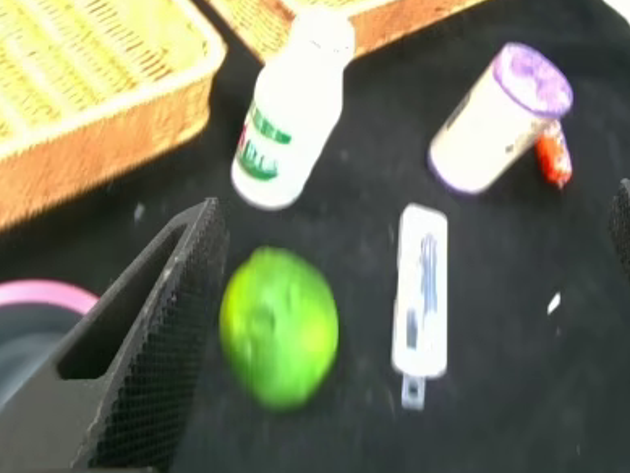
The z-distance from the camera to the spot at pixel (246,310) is 28.2cm.
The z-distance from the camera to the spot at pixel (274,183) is 35.0cm.
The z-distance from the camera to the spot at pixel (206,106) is 37.0cm.
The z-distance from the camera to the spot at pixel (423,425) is 33.3cm.
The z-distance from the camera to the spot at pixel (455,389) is 35.1cm.
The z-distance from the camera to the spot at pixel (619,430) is 37.2cm.
